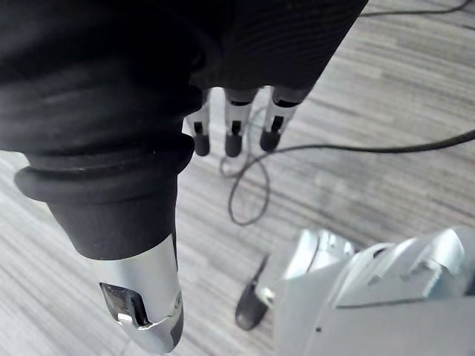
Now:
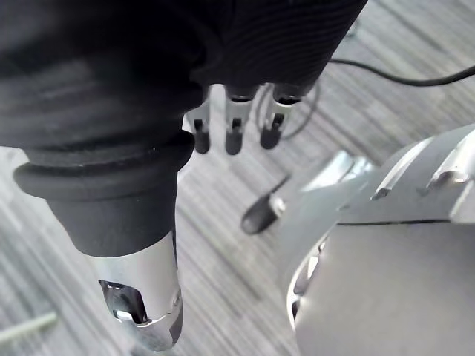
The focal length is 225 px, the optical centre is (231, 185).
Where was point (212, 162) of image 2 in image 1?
[190, 262]
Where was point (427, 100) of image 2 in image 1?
[362, 159]
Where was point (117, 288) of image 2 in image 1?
on the gripper
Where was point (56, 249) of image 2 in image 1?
out of view
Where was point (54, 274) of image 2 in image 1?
out of view
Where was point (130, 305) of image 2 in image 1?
on the gripper
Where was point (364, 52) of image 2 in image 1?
[295, 133]
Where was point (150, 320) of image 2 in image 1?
on the gripper
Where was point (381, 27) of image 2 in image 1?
[302, 110]
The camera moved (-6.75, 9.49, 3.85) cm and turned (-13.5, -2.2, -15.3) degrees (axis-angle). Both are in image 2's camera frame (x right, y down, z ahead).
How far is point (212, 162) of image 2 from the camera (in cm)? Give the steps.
Match in image 1: (190, 262)
Lens distortion: small
With the camera's turn undone = (190, 262) rotated by (13.5, 2.2, 15.3) degrees = (189, 195)
Disparity in y = 195 − 162 = 33 px
Pixels from centre = 195 − 185 = 10 px
Depth = (focal length × move down − pixels from centre × move ahead) / disparity = (225 × 9.49 − 10 × 3.85) / 33 = (2135.25 − 38.5) / 33 = 2096.75 / 33 = 63.5 cm
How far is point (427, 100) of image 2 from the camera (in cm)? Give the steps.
Match in image 1: (362, 159)
Lens distortion: small
With the camera's turn undone = (362, 159) rotated by (13.5, 2.2, 15.3) degrees = (389, 142)
Disparity in y = 142 − 100 = 42 px
Pixels from centre = 142 − 185 = -43 px
Depth = (focal length × move down − pixels from centre × move ahead) / disparity = (225 × 9.49 − (-43) × 3.85) / 42 = (2135.25 − (-165.55)) / 42 = 2300.8 / 42 = 54.8 cm
